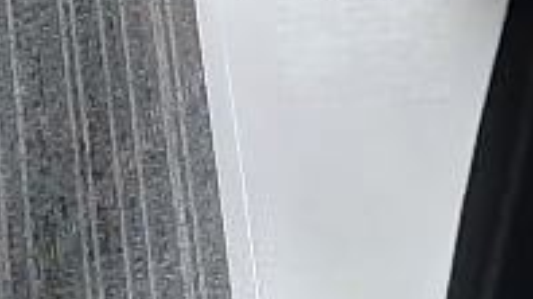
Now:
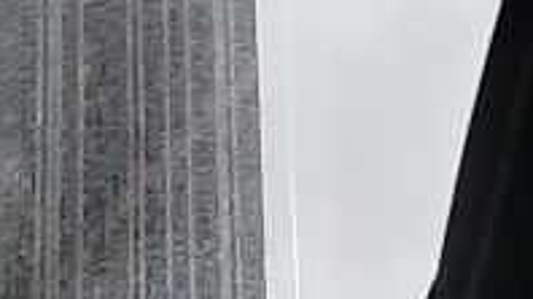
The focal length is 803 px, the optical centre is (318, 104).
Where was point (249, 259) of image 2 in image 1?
[212, 269]
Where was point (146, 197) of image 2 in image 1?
[98, 216]
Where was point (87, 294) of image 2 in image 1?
out of view
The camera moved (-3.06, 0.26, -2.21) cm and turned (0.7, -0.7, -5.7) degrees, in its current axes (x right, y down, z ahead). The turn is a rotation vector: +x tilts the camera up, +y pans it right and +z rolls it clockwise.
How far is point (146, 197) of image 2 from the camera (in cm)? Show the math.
In image 1: (98, 216)
Lens distortion: small
Corrected for the turn = (98, 216) rotated by (-0.7, 0.7, 5.7) degrees = (98, 204)
Disparity in x = 98 − 146 = -48 px
Pixels from centre = 98 − 318 = -220 px
Depth = (focal length × move right − pixels from centre × move ahead) / disparity = (803 × (-3.06) − (-220) × (-2.21)) / (-48) = (-2457.18 − 486.2) / (-48) = -2943.38 / (-48) = 61.3 cm
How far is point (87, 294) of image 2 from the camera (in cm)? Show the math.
In image 1: out of view, so can't triangulate
Depth ≈ 59.5 cm
